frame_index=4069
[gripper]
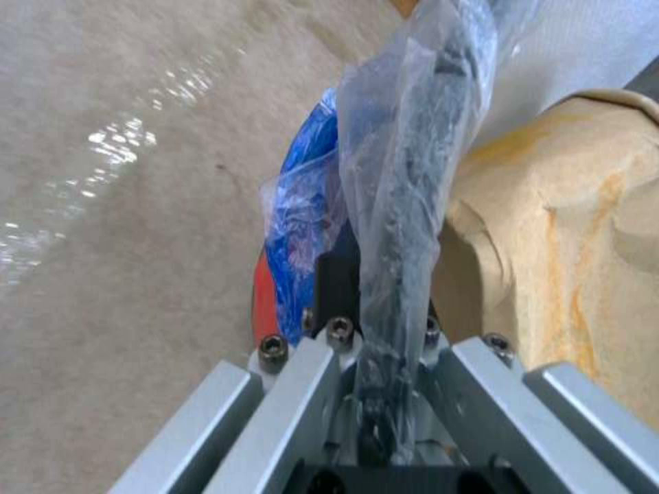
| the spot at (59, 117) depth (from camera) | 34.5 centimetres |
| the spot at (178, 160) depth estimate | 39.0 centimetres |
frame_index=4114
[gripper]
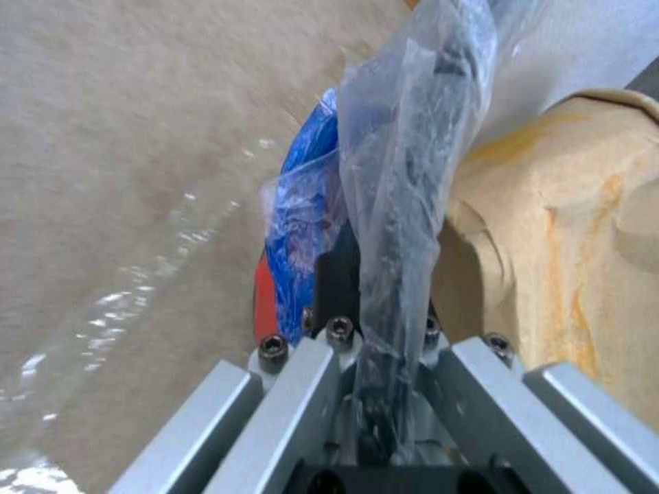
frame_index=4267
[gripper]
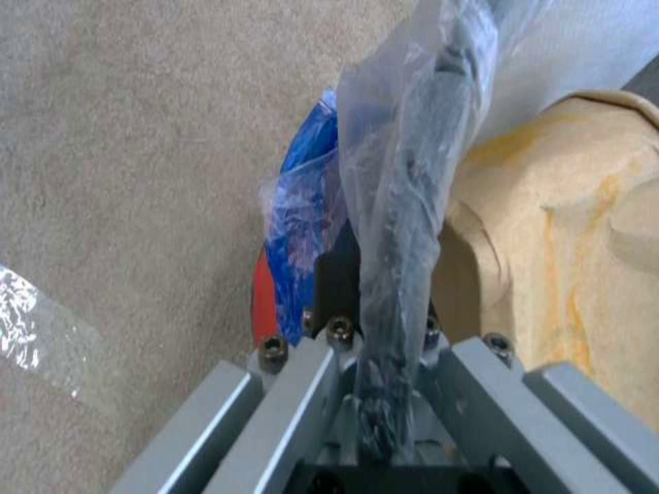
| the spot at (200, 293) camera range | 35.3 centimetres |
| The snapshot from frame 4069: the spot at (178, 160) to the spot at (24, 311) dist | 17.9 centimetres |
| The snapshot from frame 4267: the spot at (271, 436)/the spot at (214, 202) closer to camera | The spot at (271, 436) |
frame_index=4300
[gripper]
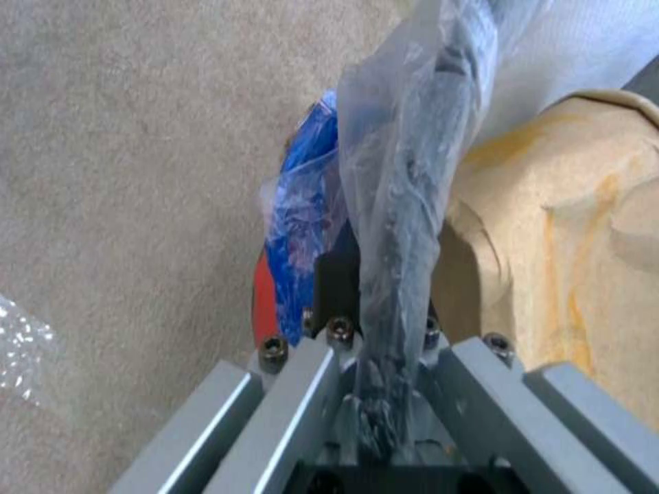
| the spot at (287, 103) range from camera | 45.3 centimetres |
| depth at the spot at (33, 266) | 28.5 centimetres |
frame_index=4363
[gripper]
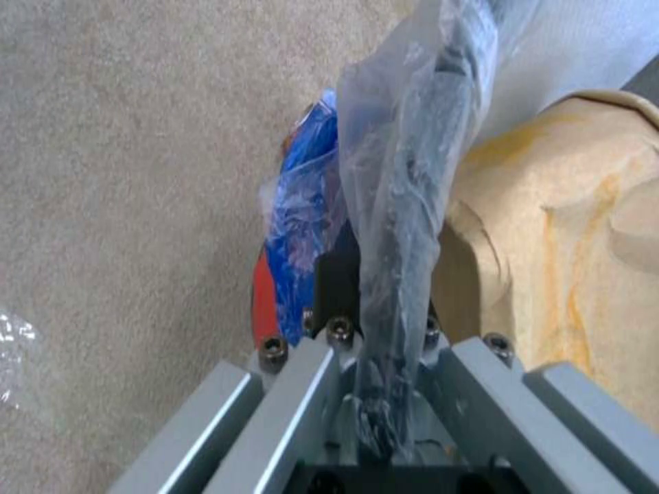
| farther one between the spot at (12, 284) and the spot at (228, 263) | The spot at (228, 263) |
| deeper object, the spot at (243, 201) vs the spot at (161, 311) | The spot at (243, 201) |
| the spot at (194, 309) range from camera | 35.9 centimetres |
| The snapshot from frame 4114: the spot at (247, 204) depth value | 41.4 centimetres |
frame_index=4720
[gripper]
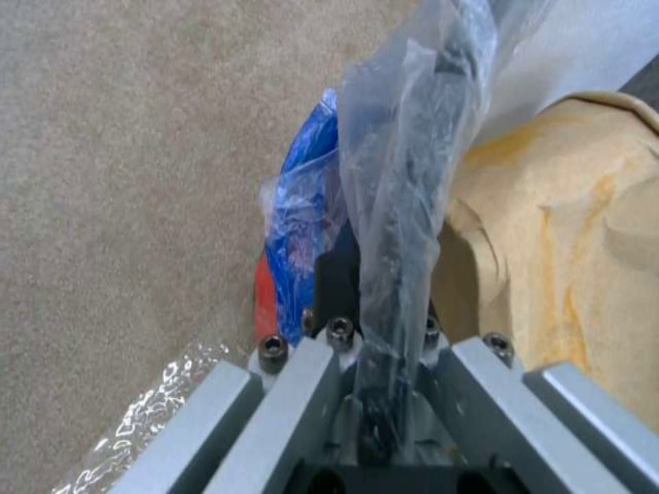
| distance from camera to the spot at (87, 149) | 34.0 centimetres |
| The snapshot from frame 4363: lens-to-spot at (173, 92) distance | 35.5 centimetres |
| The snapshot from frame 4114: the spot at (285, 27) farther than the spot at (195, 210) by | 18.0 centimetres |
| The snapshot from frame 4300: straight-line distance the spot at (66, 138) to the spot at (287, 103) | 24.8 centimetres |
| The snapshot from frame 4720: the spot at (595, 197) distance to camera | 10.6 centimetres |
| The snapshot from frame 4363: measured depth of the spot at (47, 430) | 27.5 centimetres |
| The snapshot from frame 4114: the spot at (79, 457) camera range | 27.2 centimetres |
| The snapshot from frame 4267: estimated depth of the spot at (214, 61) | 37.5 centimetres |
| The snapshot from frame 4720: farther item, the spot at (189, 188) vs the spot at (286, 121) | The spot at (286, 121) |
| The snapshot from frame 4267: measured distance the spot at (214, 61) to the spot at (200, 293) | 19.5 centimetres |
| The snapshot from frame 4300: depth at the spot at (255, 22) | 42.9 centimetres |
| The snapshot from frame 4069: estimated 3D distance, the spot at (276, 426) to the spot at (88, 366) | 30.7 centimetres |
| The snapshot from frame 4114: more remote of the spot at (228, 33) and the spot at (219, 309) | The spot at (228, 33) |
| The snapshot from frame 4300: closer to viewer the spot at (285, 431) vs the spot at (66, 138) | The spot at (285, 431) |
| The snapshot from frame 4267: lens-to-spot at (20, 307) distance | 27.0 centimetres |
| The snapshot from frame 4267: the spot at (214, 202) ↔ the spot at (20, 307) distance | 17.5 centimetres |
